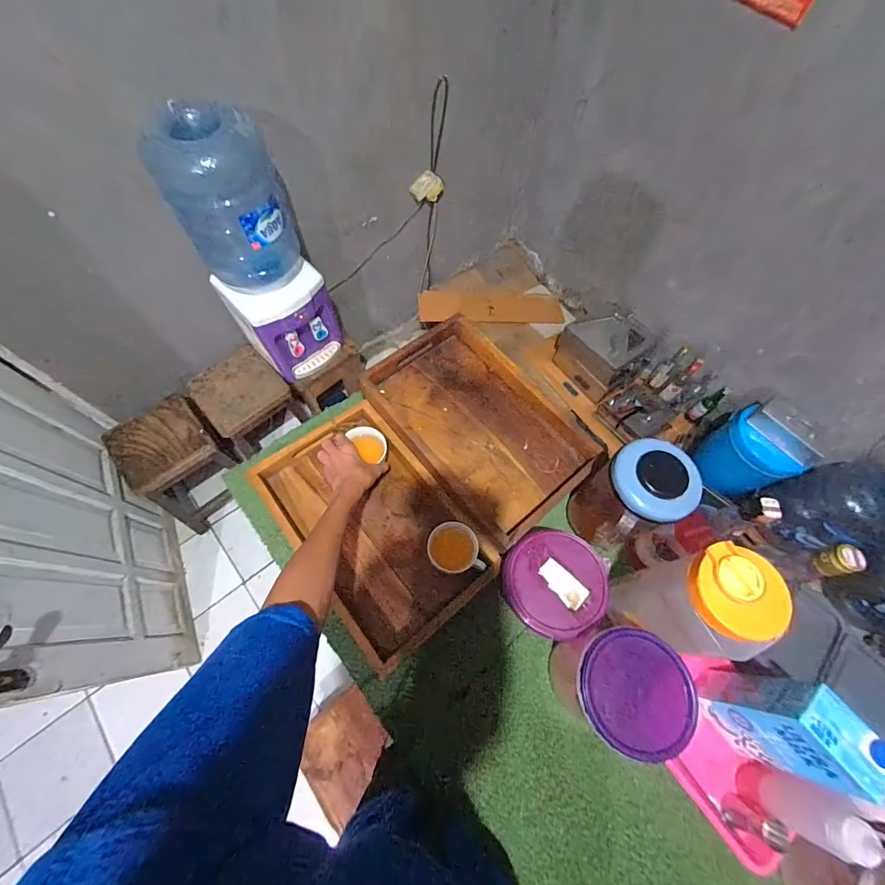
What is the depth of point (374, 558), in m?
0.614
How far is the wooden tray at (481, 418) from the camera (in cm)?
69.8
